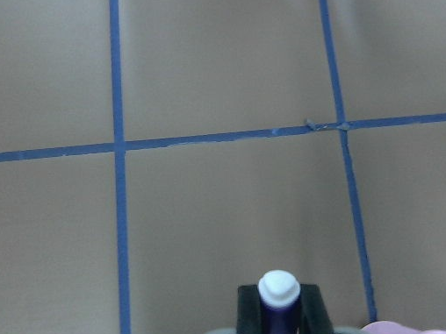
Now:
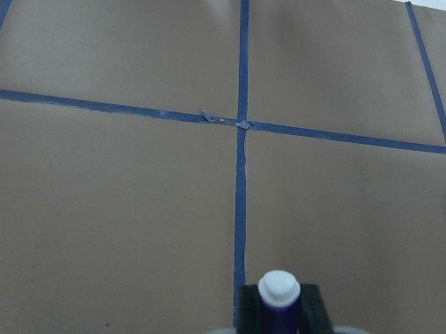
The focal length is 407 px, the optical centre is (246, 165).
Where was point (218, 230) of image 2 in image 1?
[342, 228]
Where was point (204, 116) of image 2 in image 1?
[309, 126]
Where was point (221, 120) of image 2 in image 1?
[324, 127]
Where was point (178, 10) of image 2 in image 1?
[262, 18]
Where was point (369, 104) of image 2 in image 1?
out of view
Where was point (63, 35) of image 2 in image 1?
[173, 73]
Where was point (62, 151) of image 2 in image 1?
[207, 184]
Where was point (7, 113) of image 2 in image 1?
[155, 160]
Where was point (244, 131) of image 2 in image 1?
[345, 132]
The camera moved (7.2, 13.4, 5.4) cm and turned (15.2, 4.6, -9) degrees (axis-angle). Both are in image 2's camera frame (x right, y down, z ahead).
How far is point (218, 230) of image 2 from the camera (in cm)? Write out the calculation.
In image 1: (342, 228)
Lens distortion: small
Corrected for the turn = (342, 228) rotated by (-15.2, -4.6, 9) degrees = (294, 357)
Disparity in y = 357 - 230 = 127 px
Pixels from centre = 357 - 165 = 192 px
Depth = (focal length * move down - pixels from centre * move ahead) / disparity = (407 * 13.4 - 192 * 5.4) / 127 = (5453.8 - 1036.8) / 127 = 4417 / 127 = 34.8 cm
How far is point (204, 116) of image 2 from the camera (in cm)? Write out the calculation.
In image 1: (309, 126)
Lens distortion: small
Corrected for the turn = (309, 126) rotated by (-15.2, -4.6, 9) degrees = (273, 242)
Disparity in y = 242 - 116 = 126 px
Pixels from centre = 242 - 165 = 77 px
Depth = (focal length * move down - pixels from centre * move ahead) / disparity = (407 * 13.4 - 77 * 5.4) / 126 = (5453.8 - 415.8) / 126 = 5038 / 126 = 40.0 cm
